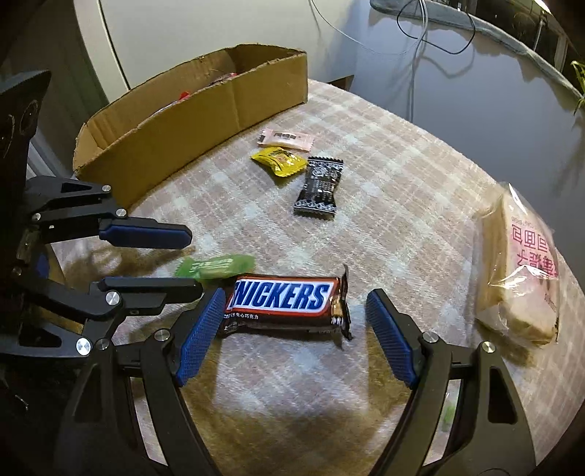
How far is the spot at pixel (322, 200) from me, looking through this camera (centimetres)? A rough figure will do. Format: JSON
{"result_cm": 15}
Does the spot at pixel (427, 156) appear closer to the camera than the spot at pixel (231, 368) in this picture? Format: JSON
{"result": false}
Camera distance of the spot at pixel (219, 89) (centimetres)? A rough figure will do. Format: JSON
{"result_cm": 15}
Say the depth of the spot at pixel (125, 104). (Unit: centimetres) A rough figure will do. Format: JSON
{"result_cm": 21}
